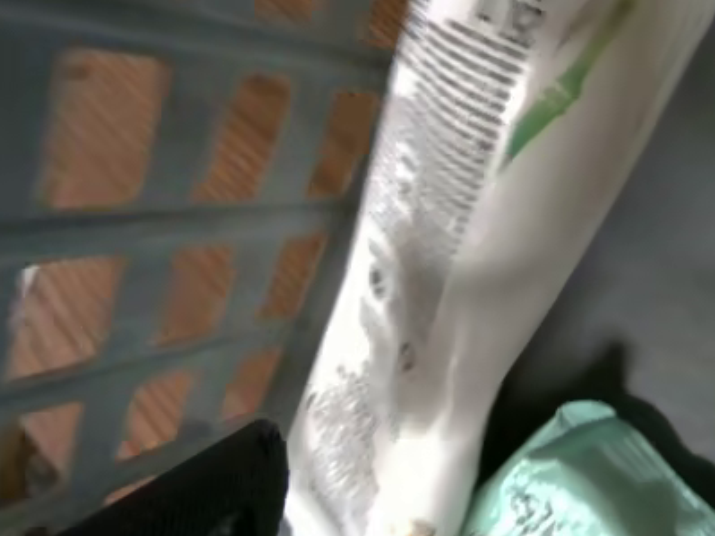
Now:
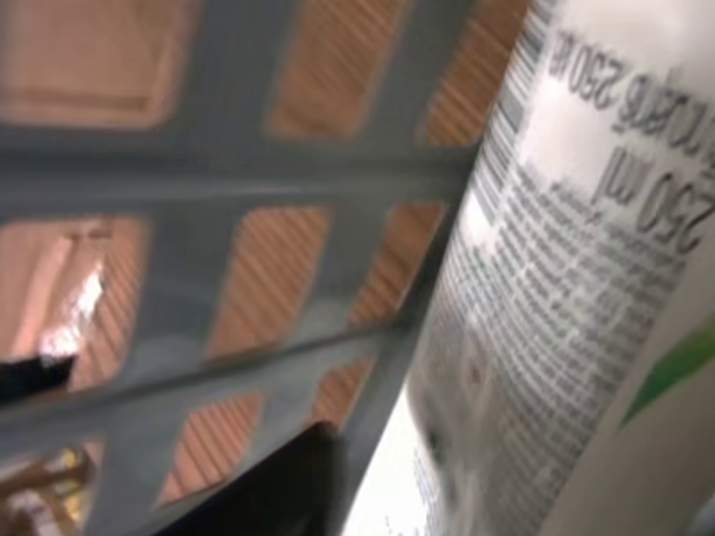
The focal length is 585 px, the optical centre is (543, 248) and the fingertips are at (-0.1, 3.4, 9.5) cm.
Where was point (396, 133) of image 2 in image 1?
[341, 30]
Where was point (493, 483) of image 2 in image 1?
[418, 243]
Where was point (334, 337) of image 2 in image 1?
[294, 204]
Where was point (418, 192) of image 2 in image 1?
[356, 81]
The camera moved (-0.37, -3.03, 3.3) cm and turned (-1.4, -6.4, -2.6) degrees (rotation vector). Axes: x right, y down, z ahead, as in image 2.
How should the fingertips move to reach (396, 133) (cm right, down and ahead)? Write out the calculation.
Same point in image 1: (341, 30)
Lens distortion: small
Without the rotation = (341, 30) rotated by (1.4, 6.4, 2.6) degrees = (420, 13)
Parallax in y = 13 - 133 = -120 px
Pixels from centre = 13 - 248 = -235 px
Depth = (focal length × move down - pixels from centre × move ahead) / parallax = (585 × (-3.03) - (-235) × 3.3) / (-120) = (-1772.55 - (-775.5)) / (-120) = -997.05 / (-120) = 8.3 cm
Right of the camera = (x - centre x) × depth / focal length = (396 - 543) × 8.3 / 585 = -2.1 cm
Down from the camera = (y - centre y) × depth / focal length = (133 - 248) × 8.3 / 585 = -1.6 cm
Offset = (right, down, depth) - fingertips = (-2.1, -1.6, 8.3) - (-0.1, 3.4, 9.5) = (-2.0, -5.0, -1.2) cm
Between the fingers? no
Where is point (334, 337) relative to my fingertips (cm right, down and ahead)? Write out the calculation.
Same point in image 1: (294, 204)
Lens distortion: small
Without the rotation = (294, 204) rotated by (1.4, 6.4, 2.6) degrees = (370, 182)
Parallax in y = 182 - 337 = -155 px
Pixels from centre = 182 - 248 = -66 px
Depth = (focal length × move down - pixels from centre × move ahead) / parallax = (585 × (-3.03) - (-66) × 3.3) / (-155) = (-1772.55 - (-217.8)) / (-155) = -1554.75 / (-155) = 10.0 cm
Right of the camera = (x - centre x) × depth / focal length = (334 - 543) × 10.0 / 585 = -3.6 cm
Down from the camera = (y - centre y) × depth / focal length = (337 - 248) × 10.0 / 585 = 1.5 cm
Offset = (right, down, depth) - fingertips = (-3.6, 1.5, 10.0) - (-0.1, 3.4, 9.5) = (-3.5, -1.9, 0.5) cm
Between the fingers? maybe
